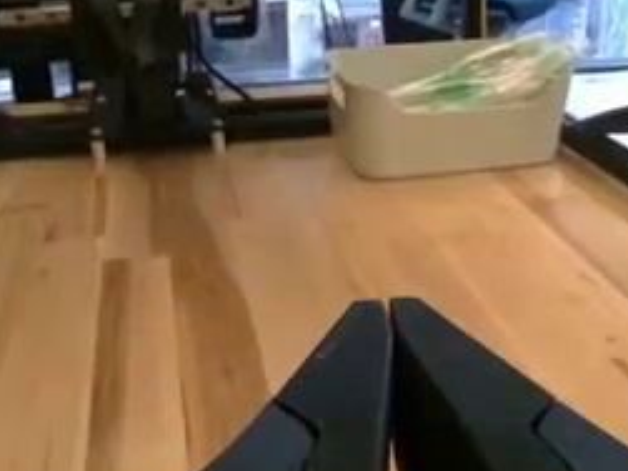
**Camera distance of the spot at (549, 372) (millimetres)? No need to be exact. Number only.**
421

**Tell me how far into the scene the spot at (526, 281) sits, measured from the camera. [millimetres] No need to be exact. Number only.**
509

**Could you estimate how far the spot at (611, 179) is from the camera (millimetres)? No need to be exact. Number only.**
659

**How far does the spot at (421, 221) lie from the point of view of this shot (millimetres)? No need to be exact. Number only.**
595

